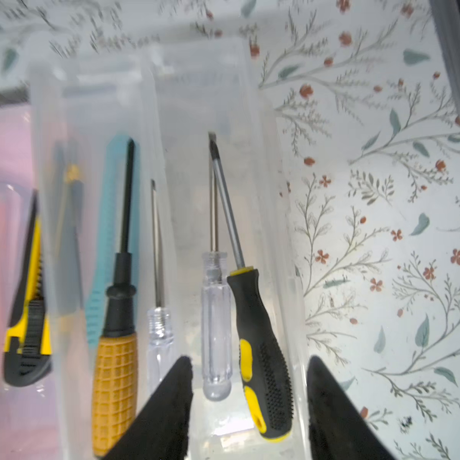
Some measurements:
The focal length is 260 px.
need to line up on the black shaft near (131,144), how much each way
A: 0.07 m to the right, 0.06 m down
B: 0.07 m to the left, 0.06 m down
C: 0.07 m to the left, 0.06 m up
D: 0.07 m to the right, 0.06 m up
C
How far is the screwdriver near (264,372) from the fingertips, broken down into sideways, up-down and forward-back?
A: 0.01 m to the right, 0.04 m up, 0.02 m forward
B: 0.01 m to the right, 0.04 m down, 0.02 m forward
B
Please estimate the fingertips' distance from the yellow-and-black utility knife near (27,353).
A: 0.08 m
B: 0.16 m
C: 0.04 m
D: 0.02 m
B
